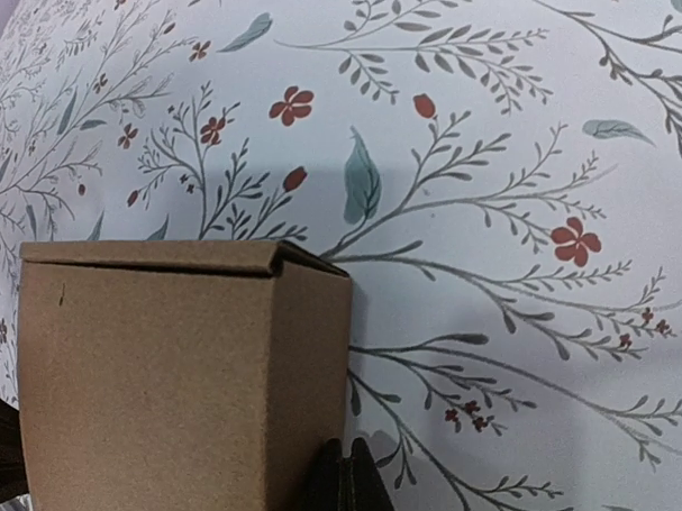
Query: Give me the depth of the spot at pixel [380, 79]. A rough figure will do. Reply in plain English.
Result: The z-distance from the camera to the spot at pixel [380, 79] is 121 mm.
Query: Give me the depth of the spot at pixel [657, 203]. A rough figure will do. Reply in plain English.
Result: The z-distance from the camera to the spot at pixel [657, 203] is 86 mm.
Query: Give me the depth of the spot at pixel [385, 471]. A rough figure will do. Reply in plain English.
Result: The z-distance from the camera to the spot at pixel [385, 471] is 103 mm.
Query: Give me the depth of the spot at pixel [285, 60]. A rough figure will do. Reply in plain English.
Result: The z-distance from the camera to the spot at pixel [285, 60] is 136 mm.
